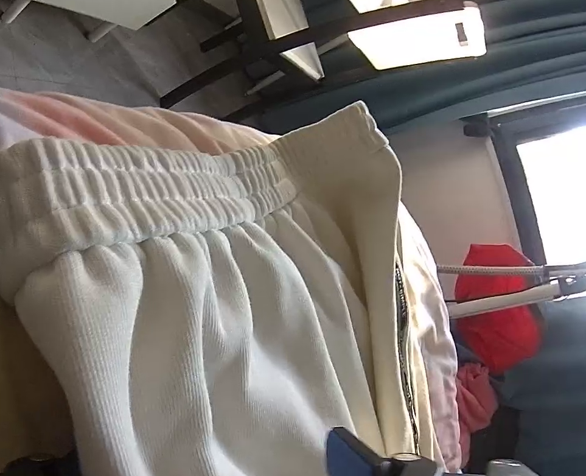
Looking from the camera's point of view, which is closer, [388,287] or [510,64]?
[388,287]

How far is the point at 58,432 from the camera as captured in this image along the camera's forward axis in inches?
4.68

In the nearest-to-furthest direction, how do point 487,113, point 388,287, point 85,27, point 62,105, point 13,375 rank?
point 13,375
point 62,105
point 388,287
point 85,27
point 487,113

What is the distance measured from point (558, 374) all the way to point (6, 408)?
188.6 centimetres

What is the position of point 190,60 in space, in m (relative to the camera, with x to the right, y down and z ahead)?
(-0.348, -0.666, 1.565)

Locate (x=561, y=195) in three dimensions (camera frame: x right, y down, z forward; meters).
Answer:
(1.138, -0.232, 1.684)

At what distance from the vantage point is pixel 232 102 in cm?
173.9

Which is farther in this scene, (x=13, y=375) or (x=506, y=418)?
(x=506, y=418)

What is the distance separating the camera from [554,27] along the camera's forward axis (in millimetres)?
1487

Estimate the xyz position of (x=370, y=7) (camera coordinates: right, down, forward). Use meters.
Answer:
(0.275, -0.763, 1.350)

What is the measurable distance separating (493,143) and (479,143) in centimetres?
7.2

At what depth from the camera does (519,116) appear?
1736 millimetres

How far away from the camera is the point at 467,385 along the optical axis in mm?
1474

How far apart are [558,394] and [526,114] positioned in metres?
1.148

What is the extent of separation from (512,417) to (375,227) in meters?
1.682

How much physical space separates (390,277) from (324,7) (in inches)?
67.55

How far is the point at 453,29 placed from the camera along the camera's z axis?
1093 millimetres

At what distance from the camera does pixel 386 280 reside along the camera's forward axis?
0.349m

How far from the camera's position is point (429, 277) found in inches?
23.79

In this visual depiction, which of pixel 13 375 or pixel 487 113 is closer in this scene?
pixel 13 375

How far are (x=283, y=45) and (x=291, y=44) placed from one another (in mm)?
22

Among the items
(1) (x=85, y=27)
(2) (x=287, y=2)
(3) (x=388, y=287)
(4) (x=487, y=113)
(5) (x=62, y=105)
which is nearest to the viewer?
(5) (x=62, y=105)

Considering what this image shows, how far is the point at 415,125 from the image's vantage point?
1.720 m
